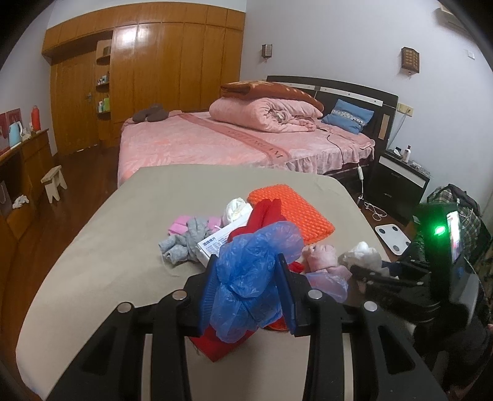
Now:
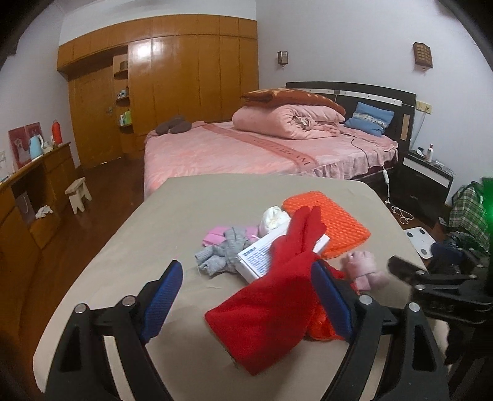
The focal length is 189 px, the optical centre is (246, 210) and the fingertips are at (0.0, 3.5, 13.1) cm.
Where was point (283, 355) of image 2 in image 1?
[241, 342]
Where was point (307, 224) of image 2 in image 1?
[266, 216]
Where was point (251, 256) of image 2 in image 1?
[210, 246]
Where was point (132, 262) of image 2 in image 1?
[102, 251]
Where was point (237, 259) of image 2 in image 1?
[197, 248]
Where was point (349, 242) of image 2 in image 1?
[312, 236]
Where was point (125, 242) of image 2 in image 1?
[96, 232]
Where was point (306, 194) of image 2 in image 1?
[272, 187]
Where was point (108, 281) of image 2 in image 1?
[80, 270]
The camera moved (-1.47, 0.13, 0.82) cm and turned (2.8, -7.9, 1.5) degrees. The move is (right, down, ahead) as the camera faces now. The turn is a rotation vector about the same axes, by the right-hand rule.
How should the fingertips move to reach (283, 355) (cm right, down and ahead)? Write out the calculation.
Same point in image 1: (241, 342)
Lens distortion: too large to triangulate
Estimated depth ≈ 12.9 cm
Right of the camera ≈ 3.3 cm
Down from the camera ≈ 12.9 cm
Offset = (right, down, depth) - fingertips = (3.3, 12.9, 12.9) - (0.0, 3.5, 13.1) = (3.3, 9.4, -0.2) cm
Would the fingertips close on that exact spot? no
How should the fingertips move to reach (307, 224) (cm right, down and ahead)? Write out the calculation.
Same point in image 1: (266, 216)
Lens distortion: too large to triangulate
Estimated depth ≈ 19.9 cm
Right of the camera ≈ 6.7 cm
Down from the camera ≈ 1.5 cm
Offset = (right, down, depth) - fingertips = (6.7, 1.5, 19.9) - (0.0, 3.5, 13.1) = (6.7, -2.0, 6.8) cm
Would the fingertips close on that exact spot? no
